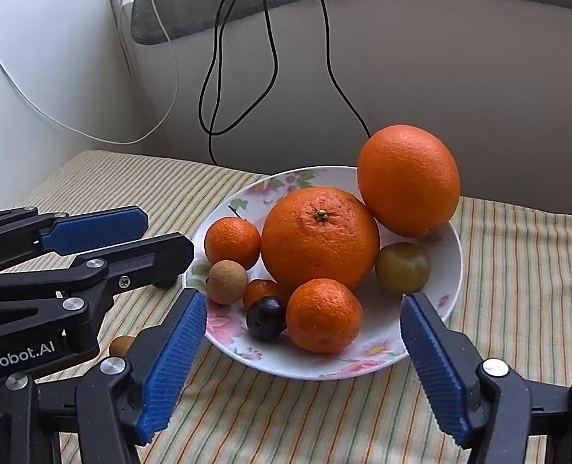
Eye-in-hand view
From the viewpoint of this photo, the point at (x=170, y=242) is 5.5 in away.
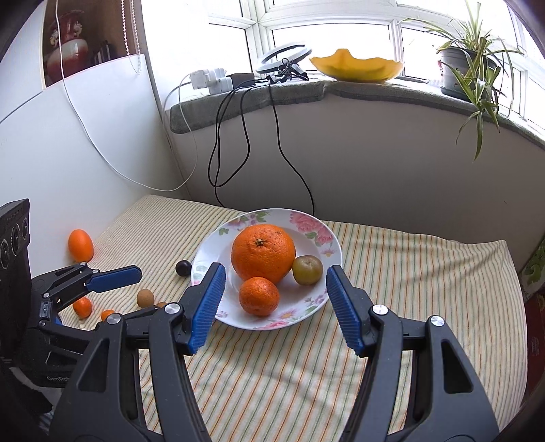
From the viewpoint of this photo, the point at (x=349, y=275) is 9.2 in away.
